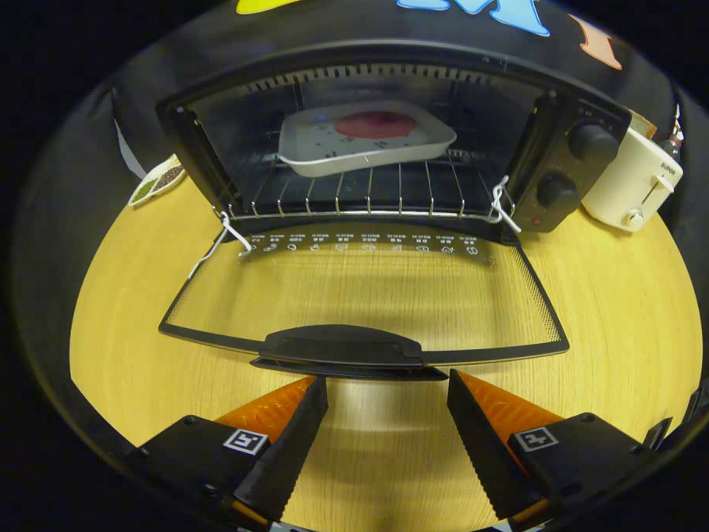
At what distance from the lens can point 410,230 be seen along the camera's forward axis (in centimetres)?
21.1

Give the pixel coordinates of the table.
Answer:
(611,301)

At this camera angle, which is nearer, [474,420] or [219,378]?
[474,420]

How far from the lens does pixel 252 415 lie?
0.287 feet

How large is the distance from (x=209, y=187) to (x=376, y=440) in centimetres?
24.7

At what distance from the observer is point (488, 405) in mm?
88

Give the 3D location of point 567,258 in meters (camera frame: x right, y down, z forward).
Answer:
(0.215, -0.011, 0.189)

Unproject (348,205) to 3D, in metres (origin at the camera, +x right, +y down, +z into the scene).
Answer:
(-0.005, -0.052, 0.187)

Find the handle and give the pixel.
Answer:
(341, 347)

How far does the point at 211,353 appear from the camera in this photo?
0.175 meters

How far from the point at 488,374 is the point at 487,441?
0.306 ft

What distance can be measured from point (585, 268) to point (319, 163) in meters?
0.286

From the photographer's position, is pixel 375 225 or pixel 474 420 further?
pixel 375 225

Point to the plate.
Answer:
[366, 145]

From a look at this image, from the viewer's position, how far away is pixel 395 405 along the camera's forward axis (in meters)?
0.144

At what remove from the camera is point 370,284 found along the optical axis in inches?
7.45

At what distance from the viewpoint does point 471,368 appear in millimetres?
148

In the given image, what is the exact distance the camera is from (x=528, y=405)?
78 millimetres

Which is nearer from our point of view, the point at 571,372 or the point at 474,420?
the point at 474,420

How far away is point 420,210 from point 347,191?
0.060 meters
